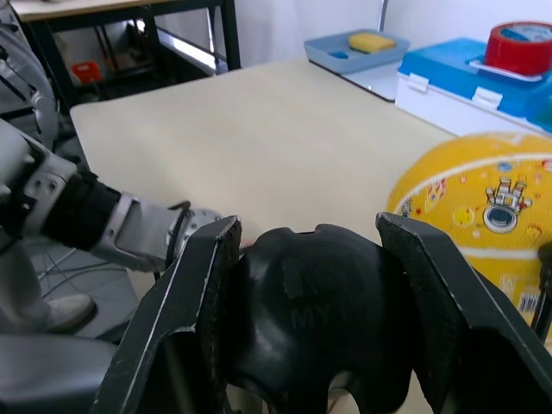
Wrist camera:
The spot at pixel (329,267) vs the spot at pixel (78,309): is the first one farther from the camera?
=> nope
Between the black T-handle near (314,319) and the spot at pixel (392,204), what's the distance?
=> ~241 millimetres
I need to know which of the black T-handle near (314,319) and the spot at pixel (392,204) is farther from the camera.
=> the spot at pixel (392,204)
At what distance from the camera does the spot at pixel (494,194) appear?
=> ~226 millimetres
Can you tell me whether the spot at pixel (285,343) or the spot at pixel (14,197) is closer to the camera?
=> the spot at pixel (285,343)
